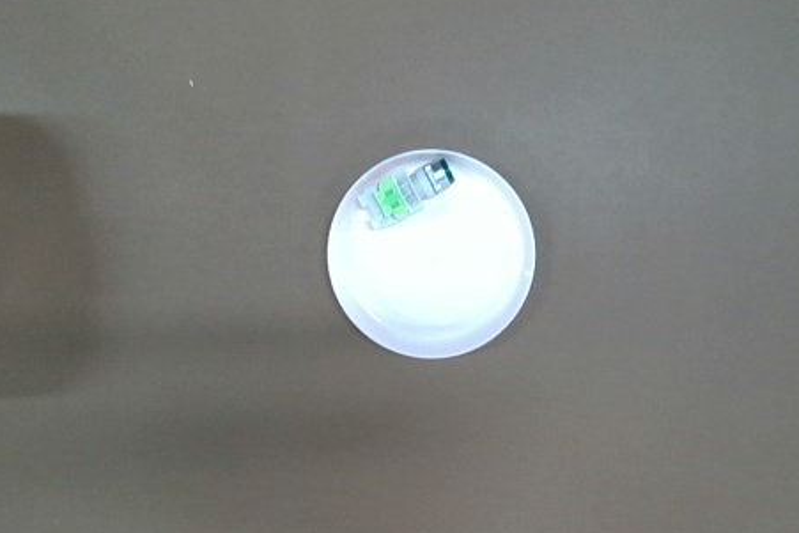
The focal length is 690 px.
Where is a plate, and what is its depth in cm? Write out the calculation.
Position in the image: (434, 284)
Edges: (431, 149), (431, 358)
Apparent span = 358 - 149 = 209 px
True span ≈ 18.5 cm
Depth = focal length × true span / apparent span = 690 × 18.5 / 209 = 61.1 cm
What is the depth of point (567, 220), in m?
0.620
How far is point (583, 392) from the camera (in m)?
0.646
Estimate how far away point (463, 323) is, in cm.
63.0
